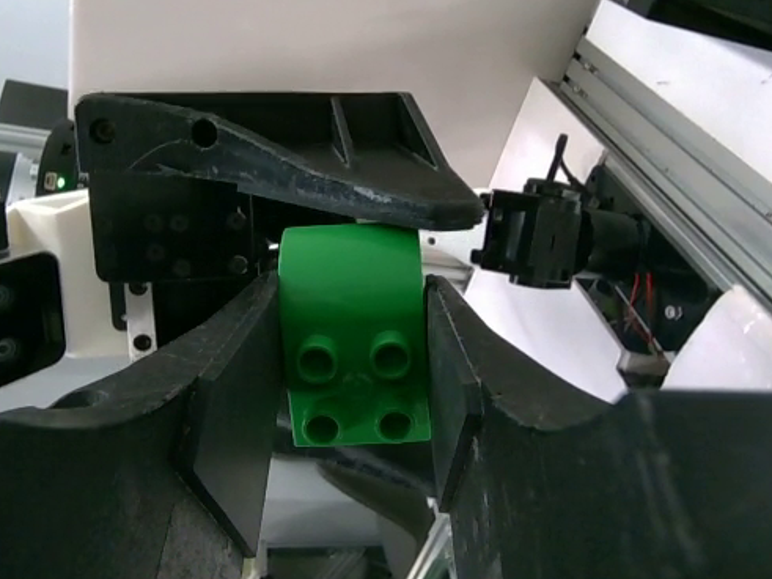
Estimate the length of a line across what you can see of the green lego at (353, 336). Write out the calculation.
True size: about 4.9 cm
Edge pixels: (347, 226), (359, 444)
Apparent size = sqrt((359 - 347)^2 + (444 - 226)^2) = 218 px
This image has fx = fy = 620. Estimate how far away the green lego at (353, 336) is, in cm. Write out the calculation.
Depth = focal length * true size / apparent size = 620 * 4.9 / 218 = 13.9 cm
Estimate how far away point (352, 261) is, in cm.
13.5
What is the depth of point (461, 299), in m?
0.121
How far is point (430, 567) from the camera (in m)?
0.814
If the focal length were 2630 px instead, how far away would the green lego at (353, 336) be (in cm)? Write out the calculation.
Depth = focal length * true size / apparent size = 2630 * 4.9 / 218 = 59.1 cm
